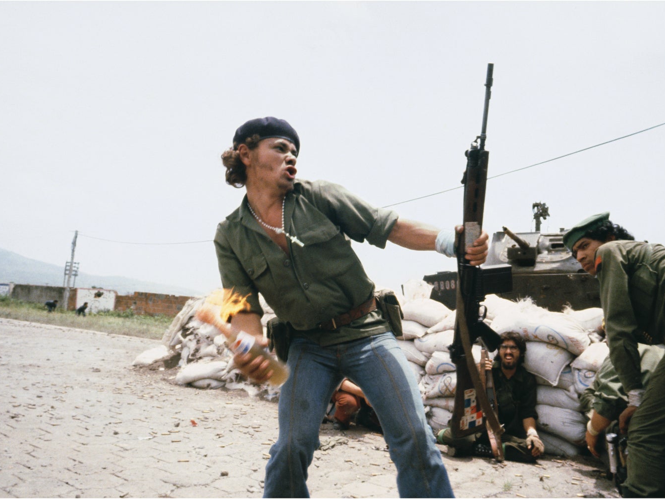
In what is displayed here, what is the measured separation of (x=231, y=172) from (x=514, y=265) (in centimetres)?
635

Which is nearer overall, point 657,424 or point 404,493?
point 404,493

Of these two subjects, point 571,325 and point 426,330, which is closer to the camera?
point 571,325

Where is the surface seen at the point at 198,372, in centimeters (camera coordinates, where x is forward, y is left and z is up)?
(715, 189, -174)

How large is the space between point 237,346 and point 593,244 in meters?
2.57

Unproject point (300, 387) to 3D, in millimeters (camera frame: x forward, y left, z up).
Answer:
(1986, 126, -543)

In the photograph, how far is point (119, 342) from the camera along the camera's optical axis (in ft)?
44.0

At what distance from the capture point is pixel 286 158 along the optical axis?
2236 millimetres

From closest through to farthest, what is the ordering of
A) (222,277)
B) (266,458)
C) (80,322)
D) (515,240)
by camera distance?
(222,277) < (266,458) < (515,240) < (80,322)

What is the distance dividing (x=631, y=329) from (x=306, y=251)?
198 cm

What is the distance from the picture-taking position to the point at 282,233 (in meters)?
2.20

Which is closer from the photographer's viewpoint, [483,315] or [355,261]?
[355,261]

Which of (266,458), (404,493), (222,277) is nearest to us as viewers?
(404,493)

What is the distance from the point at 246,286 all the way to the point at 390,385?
0.79 meters

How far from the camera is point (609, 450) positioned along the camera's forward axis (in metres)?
3.49

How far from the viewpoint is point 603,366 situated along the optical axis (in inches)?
150

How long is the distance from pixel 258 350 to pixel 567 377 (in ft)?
11.6

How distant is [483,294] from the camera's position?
7.41ft

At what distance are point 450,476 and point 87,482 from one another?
8.11 feet

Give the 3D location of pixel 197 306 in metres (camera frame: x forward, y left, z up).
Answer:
(8.00, 2.13, -0.89)

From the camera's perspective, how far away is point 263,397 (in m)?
6.40

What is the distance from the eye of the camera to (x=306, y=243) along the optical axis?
2.09 metres

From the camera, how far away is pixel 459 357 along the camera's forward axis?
8.09ft
